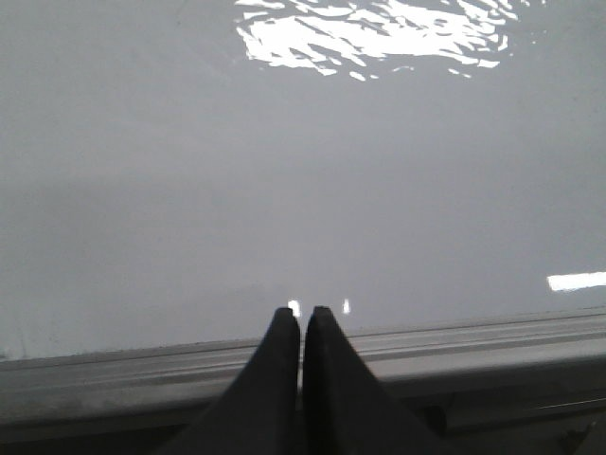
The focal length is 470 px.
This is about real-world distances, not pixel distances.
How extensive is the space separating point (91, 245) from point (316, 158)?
4.67 inches

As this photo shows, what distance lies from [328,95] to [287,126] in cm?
3.2

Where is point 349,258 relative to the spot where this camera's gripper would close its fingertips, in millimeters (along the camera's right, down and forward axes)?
(24, -8, 120)

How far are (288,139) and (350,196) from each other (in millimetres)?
45

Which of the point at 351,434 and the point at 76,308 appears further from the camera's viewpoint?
the point at 76,308

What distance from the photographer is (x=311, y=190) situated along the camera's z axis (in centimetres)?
24.5

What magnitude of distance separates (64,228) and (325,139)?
0.446ft

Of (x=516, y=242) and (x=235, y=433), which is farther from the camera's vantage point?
(x=516, y=242)

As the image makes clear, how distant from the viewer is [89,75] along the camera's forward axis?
23.7 cm

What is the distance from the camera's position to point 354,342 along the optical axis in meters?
0.210

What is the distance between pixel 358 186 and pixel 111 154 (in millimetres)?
126

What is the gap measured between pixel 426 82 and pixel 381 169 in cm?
6.4

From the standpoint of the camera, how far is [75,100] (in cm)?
23.3

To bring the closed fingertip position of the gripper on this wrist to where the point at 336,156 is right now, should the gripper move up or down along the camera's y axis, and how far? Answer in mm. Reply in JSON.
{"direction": "up", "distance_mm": 61}

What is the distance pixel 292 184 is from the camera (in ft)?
0.799

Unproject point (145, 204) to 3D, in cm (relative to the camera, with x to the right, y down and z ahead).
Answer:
(-7.6, -0.2, 22.4)

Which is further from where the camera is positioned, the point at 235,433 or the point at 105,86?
the point at 105,86

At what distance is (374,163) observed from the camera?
25.7 centimetres

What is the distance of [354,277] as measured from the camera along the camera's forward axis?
233 mm

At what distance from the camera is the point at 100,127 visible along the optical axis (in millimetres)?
232

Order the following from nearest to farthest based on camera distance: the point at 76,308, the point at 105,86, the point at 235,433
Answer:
the point at 235,433, the point at 76,308, the point at 105,86

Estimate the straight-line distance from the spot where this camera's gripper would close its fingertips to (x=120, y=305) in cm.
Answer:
12.2

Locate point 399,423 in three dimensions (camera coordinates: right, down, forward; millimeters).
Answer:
(14, 31, 69)

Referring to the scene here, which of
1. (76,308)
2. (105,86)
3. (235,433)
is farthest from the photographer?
(105,86)

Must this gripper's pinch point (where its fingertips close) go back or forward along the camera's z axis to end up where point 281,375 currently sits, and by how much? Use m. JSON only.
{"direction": "back", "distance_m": 0.035}

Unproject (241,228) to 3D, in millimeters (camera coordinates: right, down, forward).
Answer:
(-30, 10, 230)

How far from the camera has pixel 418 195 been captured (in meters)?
0.255
